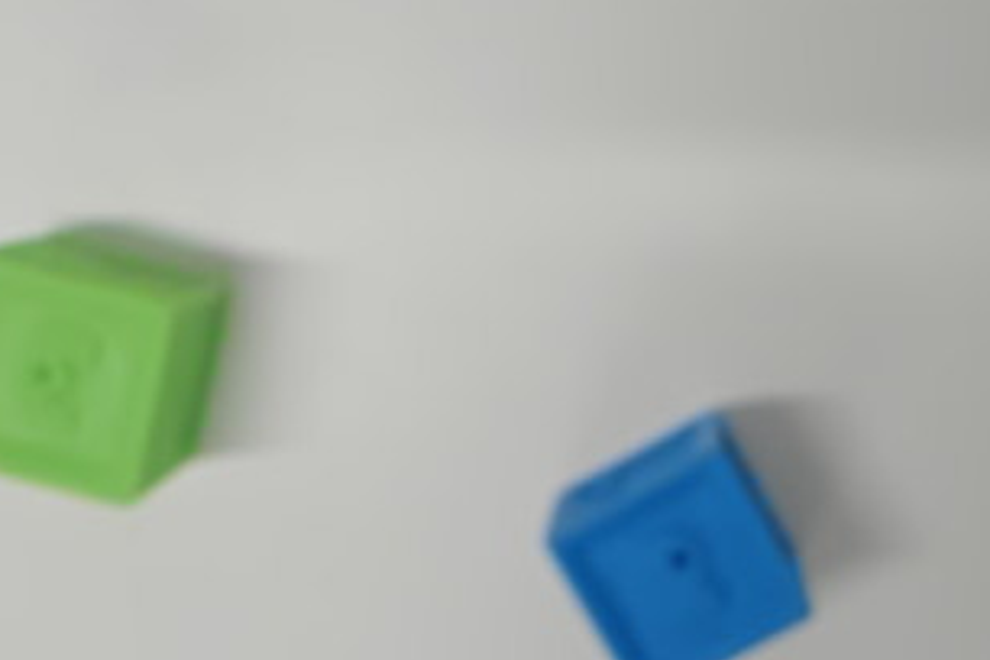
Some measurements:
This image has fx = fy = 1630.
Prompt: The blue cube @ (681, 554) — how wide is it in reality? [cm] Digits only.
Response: 5.6

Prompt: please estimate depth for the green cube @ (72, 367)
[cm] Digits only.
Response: 42.5

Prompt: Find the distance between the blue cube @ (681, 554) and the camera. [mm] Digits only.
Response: 428

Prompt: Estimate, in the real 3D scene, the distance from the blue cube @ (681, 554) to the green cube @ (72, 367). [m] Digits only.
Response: 0.165

